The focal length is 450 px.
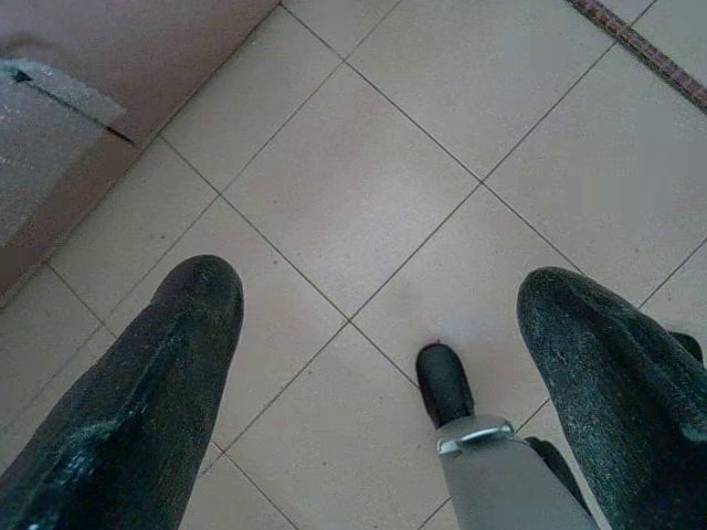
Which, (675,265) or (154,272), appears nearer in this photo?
(675,265)

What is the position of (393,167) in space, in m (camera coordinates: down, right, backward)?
(-0.154, 0.061, -0.703)

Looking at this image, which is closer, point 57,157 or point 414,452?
point 57,157

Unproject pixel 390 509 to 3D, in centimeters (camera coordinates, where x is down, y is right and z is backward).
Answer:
(37.5, 5.4, -67.1)

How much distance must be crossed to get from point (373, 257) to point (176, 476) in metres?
0.637

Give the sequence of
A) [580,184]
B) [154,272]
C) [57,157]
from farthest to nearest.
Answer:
[154,272] > [580,184] > [57,157]

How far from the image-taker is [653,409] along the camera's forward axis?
0.199ft

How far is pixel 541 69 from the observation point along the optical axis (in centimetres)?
67.7

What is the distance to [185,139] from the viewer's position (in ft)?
2.466

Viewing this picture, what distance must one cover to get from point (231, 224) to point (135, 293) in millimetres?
209

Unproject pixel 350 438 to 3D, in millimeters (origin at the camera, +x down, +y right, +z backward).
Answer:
(271, -7, -684)

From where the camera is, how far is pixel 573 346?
0.079 m

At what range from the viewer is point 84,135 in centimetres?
59.4

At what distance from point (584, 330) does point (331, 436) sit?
66.9cm

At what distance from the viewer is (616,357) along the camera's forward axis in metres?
0.068

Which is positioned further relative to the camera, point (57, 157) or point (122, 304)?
point (122, 304)

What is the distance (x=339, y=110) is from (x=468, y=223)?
27.6cm

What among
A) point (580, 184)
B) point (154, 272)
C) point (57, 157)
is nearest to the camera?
point (57, 157)

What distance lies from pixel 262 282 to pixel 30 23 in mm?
428

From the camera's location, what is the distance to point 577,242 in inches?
25.98

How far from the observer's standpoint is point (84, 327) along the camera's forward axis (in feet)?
2.463

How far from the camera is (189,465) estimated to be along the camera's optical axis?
0.237 feet

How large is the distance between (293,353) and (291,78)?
0.451 meters
